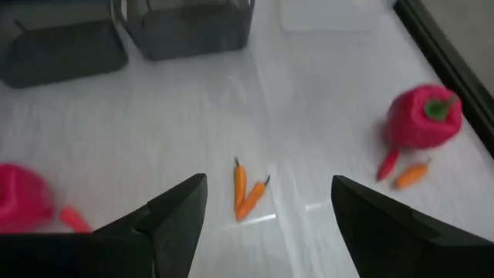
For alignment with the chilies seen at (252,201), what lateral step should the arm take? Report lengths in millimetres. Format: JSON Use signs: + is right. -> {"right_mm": -6}
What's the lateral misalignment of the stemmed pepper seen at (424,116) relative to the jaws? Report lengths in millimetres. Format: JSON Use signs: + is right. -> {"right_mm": 198}
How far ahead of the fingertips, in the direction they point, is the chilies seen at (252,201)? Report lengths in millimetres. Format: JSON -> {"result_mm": 164}
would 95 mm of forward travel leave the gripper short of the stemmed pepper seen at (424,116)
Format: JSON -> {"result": true}
